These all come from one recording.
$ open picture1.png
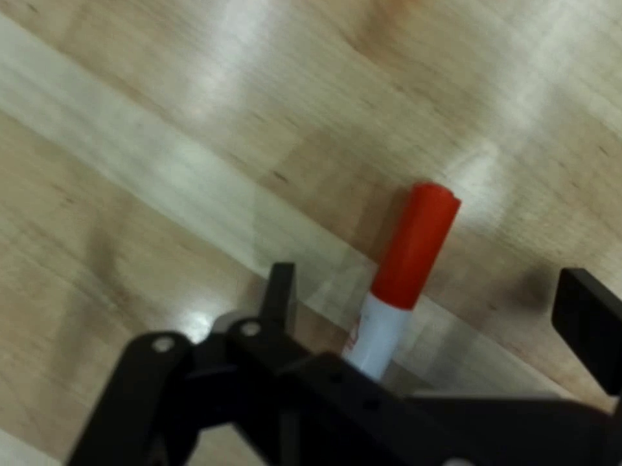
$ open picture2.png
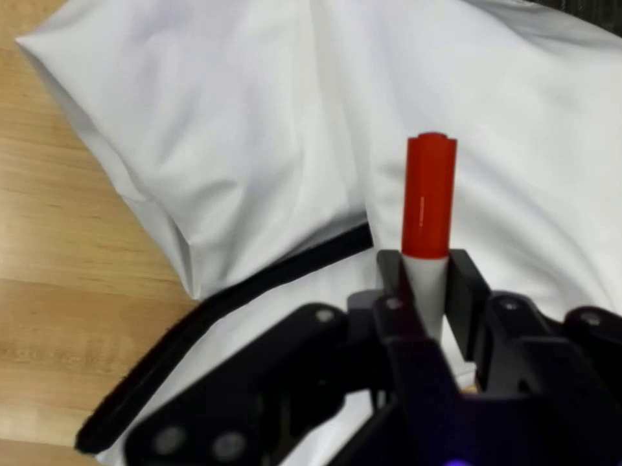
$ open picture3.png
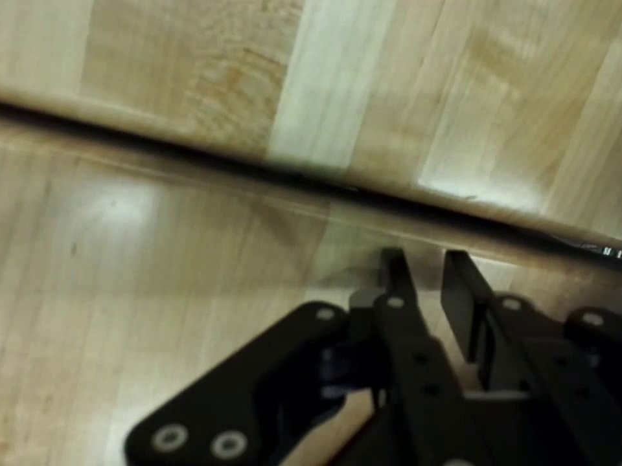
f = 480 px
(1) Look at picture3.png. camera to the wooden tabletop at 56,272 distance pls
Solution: around 0.147 m
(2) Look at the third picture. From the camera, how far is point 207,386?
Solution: around 0.095 m
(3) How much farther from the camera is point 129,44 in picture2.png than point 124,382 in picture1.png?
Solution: 0.134 m
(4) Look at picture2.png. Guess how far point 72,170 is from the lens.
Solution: around 0.283 m
